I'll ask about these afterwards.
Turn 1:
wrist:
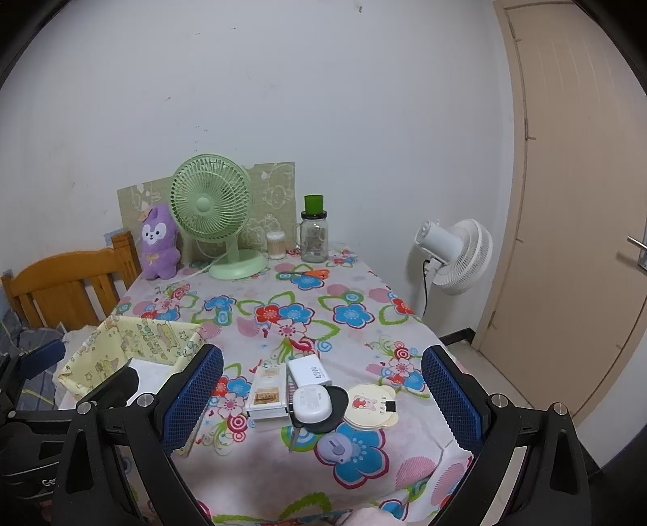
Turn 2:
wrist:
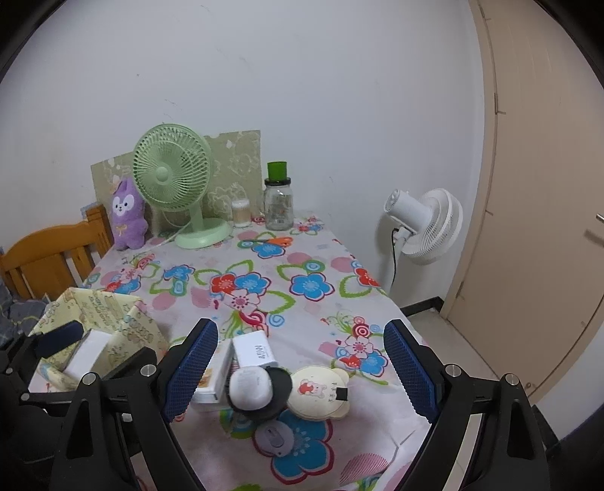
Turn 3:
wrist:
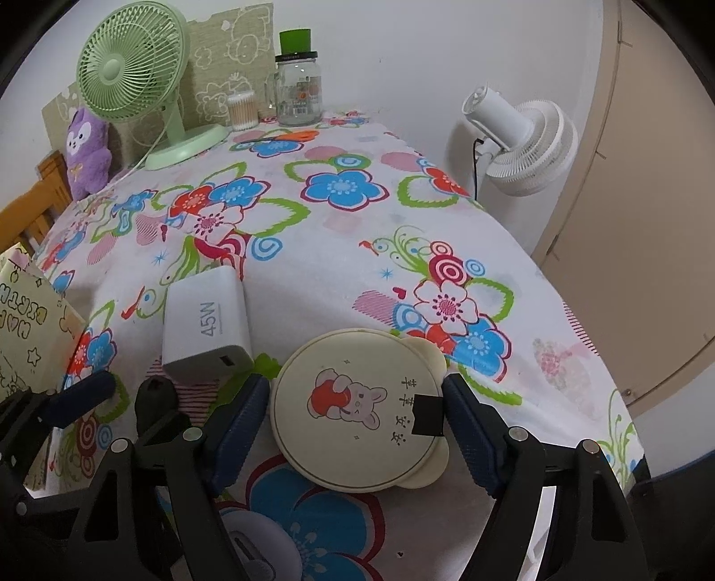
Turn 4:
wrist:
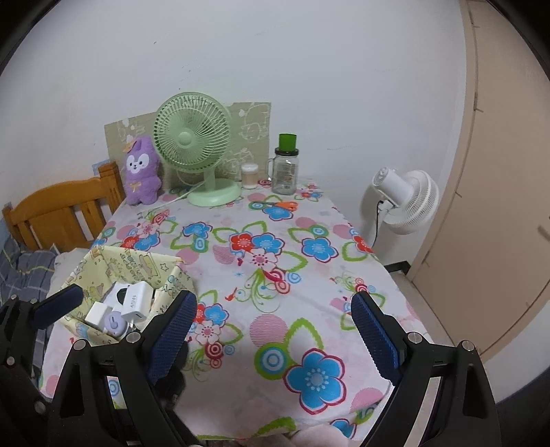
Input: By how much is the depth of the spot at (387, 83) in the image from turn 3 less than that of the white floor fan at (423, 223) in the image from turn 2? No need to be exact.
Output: 218 mm
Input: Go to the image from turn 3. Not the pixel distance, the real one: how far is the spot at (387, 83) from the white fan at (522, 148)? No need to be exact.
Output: 337 mm
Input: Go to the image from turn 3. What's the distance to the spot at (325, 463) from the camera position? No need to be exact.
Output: 95 mm
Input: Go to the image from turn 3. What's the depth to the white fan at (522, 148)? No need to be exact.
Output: 451 mm
